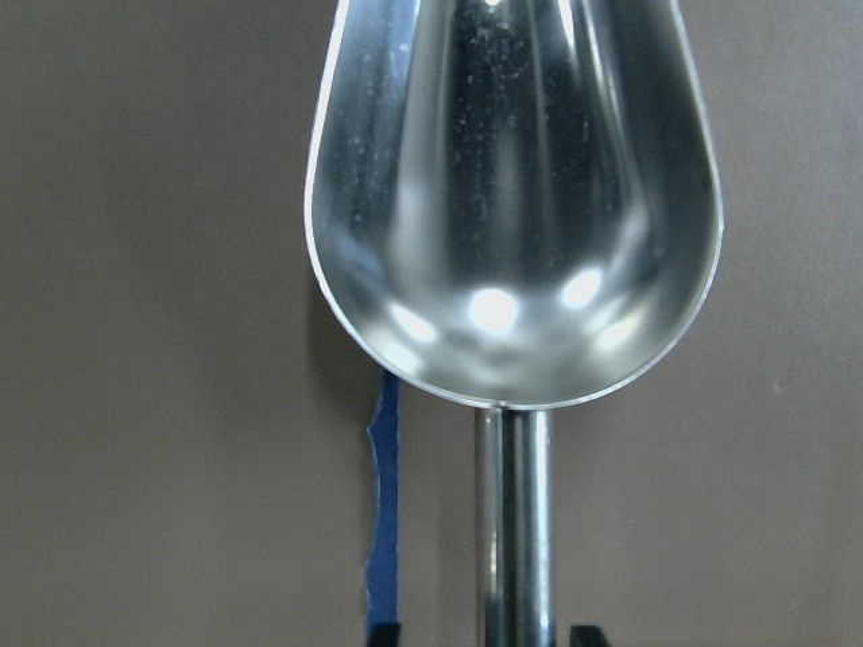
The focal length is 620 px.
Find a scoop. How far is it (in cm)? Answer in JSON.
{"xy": [507, 309], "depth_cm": 15.7}
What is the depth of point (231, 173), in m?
0.186
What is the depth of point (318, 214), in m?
0.149
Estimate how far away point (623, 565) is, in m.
0.197
